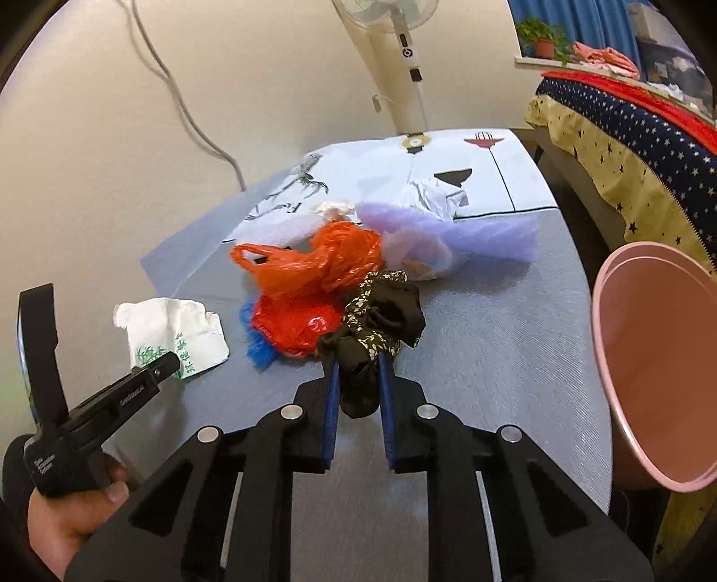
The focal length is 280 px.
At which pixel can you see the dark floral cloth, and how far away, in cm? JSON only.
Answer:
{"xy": [381, 323], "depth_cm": 13.3}

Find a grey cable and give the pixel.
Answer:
[176, 91]

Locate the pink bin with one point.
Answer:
(601, 313)

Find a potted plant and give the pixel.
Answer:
(540,38)

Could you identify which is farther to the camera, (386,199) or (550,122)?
(550,122)

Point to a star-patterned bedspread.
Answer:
[628,148]

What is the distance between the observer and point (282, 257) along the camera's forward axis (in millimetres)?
177

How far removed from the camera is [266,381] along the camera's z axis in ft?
0.663

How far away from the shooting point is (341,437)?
0.155m

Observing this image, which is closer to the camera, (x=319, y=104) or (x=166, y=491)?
(x=166, y=491)

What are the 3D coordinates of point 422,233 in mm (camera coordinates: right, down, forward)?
(42, -40, 175)

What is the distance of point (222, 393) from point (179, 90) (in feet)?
1.441

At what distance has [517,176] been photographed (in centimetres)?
29.0

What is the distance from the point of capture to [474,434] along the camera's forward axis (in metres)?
0.069

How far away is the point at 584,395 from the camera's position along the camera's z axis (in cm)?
11.6

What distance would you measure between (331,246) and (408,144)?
40.2 centimetres

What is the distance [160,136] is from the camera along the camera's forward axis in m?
0.270

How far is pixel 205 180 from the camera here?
36.6 centimetres

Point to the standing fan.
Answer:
(405,40)

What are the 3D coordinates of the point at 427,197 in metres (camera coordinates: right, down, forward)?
(0.073, -0.101, 0.270)

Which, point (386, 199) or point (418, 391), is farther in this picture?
point (386, 199)

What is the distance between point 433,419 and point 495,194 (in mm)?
293

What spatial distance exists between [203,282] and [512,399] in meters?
0.369
